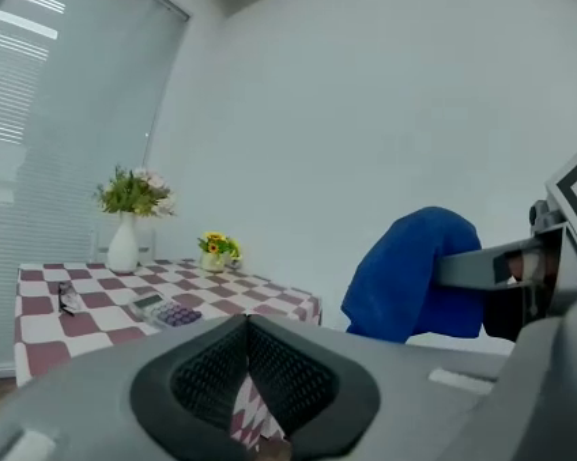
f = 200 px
Give an estimate of the distance between point 100,84 and the small yellow flower pot @ 214,250. I need it in inches. No need to be exact. About 41 inches, straight-line.
Is it point 187,199 or the small yellow flower pot @ 214,250 that's closer to the camera? I'd say the small yellow flower pot @ 214,250.
Work out how far point 100,84 is from the camera's viewpoint. I need it in inches. No need to be exact. It's about 24 inches away.
Could you work out the distance between point 187,199 and point 289,148? I need it in inches. No need to be exact. Somewhere around 26 inches.
How far is it from point 74,167 over to point 144,138? I need it in inches. No need to be exact. That's roughly 17 inches.
